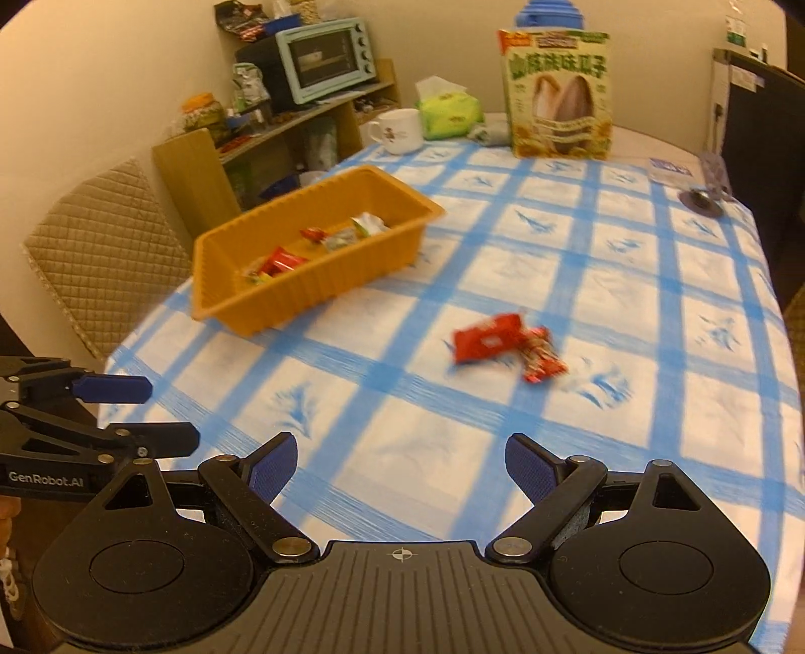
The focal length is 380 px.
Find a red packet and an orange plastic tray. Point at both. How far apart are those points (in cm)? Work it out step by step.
Red packet: at (498, 334), depth ≈ 29.0 cm
Orange plastic tray: at (247, 307), depth ≈ 34.4 cm
Gap across the image ≈ 22.8 cm
Depth gap = 34.4 - 29.0 = 5.4 cm
Straight-line distance = √(gap across the image² + depth gap²) = √(22.8² + 5.4²) = 23.4 cm
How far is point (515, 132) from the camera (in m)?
0.555
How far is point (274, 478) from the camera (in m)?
0.106
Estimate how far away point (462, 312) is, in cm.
35.0
